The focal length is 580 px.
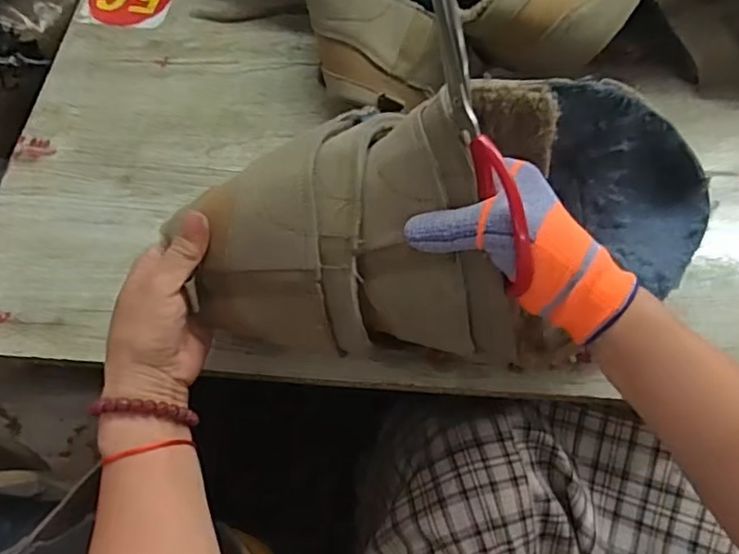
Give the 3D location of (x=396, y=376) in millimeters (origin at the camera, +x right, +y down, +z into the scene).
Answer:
(21, 78, 451)

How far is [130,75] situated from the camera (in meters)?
0.607

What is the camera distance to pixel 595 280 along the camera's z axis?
32.1 cm

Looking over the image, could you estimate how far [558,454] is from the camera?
0.454 meters

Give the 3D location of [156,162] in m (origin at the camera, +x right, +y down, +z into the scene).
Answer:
(-0.207, -0.112, 0.561)

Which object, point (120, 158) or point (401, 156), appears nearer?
point (401, 156)

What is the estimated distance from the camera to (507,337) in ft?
1.199

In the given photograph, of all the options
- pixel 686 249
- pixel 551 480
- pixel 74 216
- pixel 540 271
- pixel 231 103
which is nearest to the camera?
pixel 540 271

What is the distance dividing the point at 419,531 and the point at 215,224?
26.1 centimetres

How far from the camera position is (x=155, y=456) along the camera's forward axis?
0.346 meters

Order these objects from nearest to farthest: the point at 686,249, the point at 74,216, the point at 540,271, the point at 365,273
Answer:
the point at 540,271, the point at 365,273, the point at 686,249, the point at 74,216

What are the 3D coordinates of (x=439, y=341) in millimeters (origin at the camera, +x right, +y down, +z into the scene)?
(46, 42, 381)

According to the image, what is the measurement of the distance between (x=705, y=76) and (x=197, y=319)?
531mm

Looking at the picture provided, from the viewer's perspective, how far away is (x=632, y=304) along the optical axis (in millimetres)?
320

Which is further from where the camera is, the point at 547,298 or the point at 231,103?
the point at 231,103

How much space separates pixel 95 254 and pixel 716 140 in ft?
1.920

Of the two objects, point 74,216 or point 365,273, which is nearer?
point 365,273

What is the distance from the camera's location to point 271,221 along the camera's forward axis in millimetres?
356

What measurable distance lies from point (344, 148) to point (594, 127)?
16.6 centimetres

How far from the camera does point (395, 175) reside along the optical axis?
0.354 m

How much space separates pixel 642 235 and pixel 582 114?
10.3 cm

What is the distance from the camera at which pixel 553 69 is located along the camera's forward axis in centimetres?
52.5

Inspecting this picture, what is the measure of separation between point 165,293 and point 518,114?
252 millimetres
